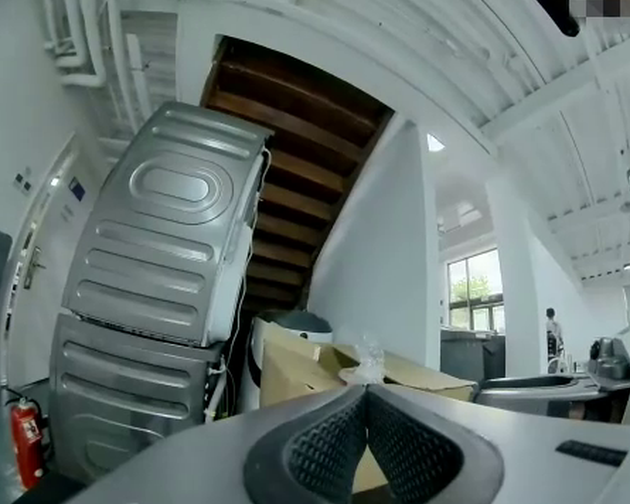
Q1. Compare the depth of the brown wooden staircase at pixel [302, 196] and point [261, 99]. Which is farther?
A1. brown wooden staircase at pixel [302, 196]

